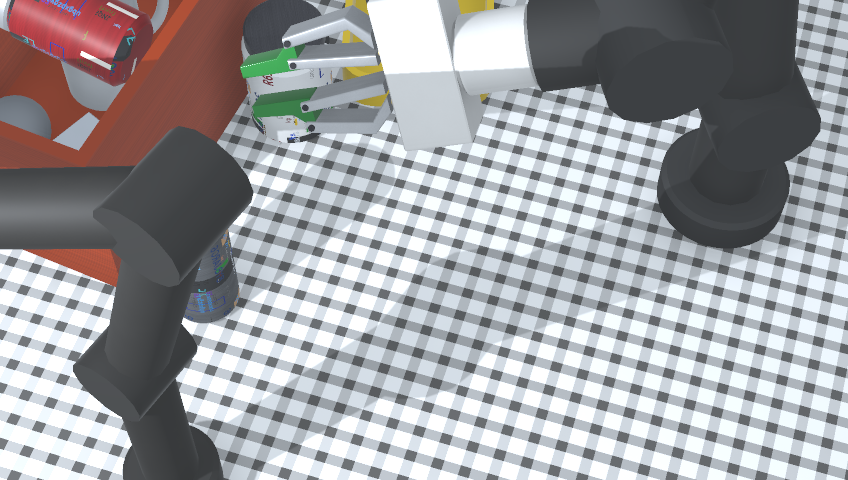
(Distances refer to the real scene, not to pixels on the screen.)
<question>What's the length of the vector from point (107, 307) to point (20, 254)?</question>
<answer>Roughly 0.3 feet</answer>
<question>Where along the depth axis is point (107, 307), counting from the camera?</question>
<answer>Roughly 3.9 feet</answer>
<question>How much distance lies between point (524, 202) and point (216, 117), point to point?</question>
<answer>Roughly 0.9 feet</answer>
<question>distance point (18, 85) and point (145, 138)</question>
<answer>Roughly 0.7 feet</answer>
